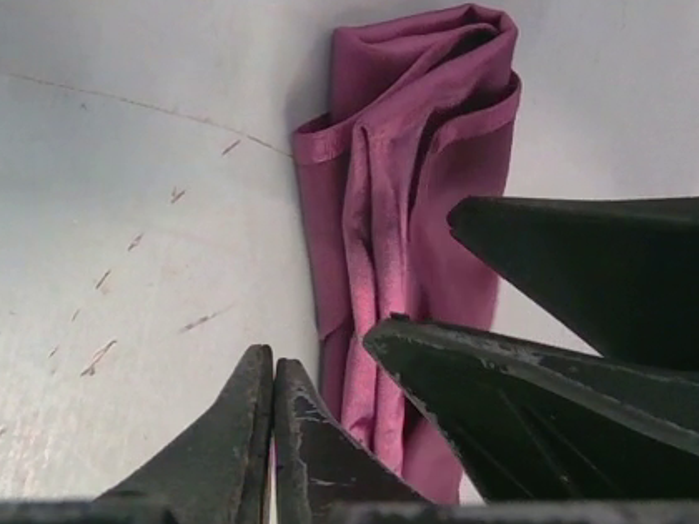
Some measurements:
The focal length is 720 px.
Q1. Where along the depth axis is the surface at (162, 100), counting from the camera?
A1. 15.8 cm

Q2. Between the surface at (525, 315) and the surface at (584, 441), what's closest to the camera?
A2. the surface at (584, 441)

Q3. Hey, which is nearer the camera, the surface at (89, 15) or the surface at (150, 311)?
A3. the surface at (89, 15)

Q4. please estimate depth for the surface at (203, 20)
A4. 16.0 cm

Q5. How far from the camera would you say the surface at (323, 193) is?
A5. 20.3 cm

